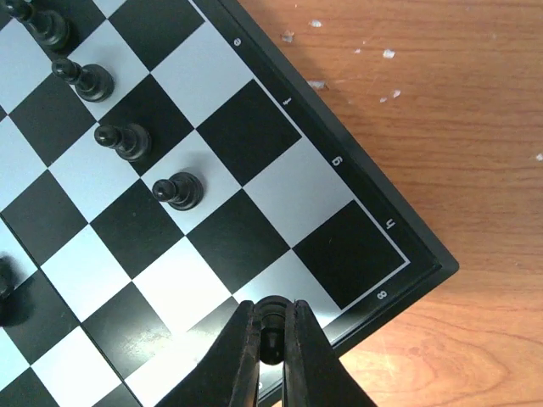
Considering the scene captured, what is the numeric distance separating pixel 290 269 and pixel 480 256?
0.08 m

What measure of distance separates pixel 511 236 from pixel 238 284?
0.12 meters

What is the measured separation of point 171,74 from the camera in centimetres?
13.8

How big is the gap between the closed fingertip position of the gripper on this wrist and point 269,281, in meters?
0.04

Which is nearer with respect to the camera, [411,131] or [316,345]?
[316,345]

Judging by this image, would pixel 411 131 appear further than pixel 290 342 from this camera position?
Yes

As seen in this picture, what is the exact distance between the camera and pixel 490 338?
0.458ft

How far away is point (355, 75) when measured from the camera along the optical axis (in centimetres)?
14.5

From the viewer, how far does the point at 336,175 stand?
130 mm

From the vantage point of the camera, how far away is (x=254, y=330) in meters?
0.07

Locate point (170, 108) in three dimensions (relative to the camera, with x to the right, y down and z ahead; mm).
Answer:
(-42, -39, 139)

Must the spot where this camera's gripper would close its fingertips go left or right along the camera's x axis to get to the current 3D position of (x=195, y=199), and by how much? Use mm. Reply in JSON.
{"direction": "left", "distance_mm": 32}

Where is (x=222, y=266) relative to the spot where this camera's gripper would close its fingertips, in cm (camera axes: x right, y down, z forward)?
(-2.1, -0.6, 4.2)

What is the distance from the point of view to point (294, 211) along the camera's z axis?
5.23 inches

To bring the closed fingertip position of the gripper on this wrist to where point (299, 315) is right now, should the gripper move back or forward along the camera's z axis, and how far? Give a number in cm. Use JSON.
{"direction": "back", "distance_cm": 1.7}

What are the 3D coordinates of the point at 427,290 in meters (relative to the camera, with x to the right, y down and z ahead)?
(0.060, 0.034, 0.128)

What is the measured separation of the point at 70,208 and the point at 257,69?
0.331 feet

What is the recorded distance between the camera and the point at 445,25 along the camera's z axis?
140 mm

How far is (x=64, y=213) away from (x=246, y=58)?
0.10m

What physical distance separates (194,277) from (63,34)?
0.388 ft

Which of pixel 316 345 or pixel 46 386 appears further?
pixel 46 386

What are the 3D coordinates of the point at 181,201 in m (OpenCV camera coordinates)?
(-0.035, 0.000, 0.130)

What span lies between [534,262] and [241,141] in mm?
132

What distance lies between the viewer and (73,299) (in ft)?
0.48

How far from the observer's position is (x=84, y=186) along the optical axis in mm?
144
